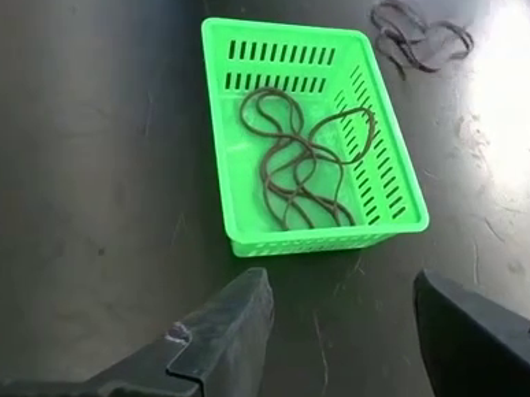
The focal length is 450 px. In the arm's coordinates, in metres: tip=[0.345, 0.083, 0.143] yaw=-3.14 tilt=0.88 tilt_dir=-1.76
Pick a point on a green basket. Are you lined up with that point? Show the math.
Green basket: pixel (311, 60)
Going straight down, the gripper lands at: (265, 386)
Gap right in the picture ≈ 0.016 m
Gap up in the picture ≈ 0.214 m
Picture right, in the arm's axes = (cos(yaw), sin(yaw)) = (cos(-3.14), sin(-3.14)) = (-1.000, -0.002)
Picture up, in the arm's axes = (-sin(yaw), cos(yaw)) = (0.002, -1.000)
Move = gap right × picture right + gap up × picture up = 0.016 × (-1.000, -0.002) + 0.214 × (0.002, -1.000) = (-0.016, -0.214) m
Goal = tip + move = (0.345, 0.083) + (-0.016, -0.214) = (0.329, -0.131) m
Distance to move = √((-0.016)² + (-0.214)²) = 0.215 m
Lined up (within 0.02 m)? 0.215 ≥ 0.02, so no
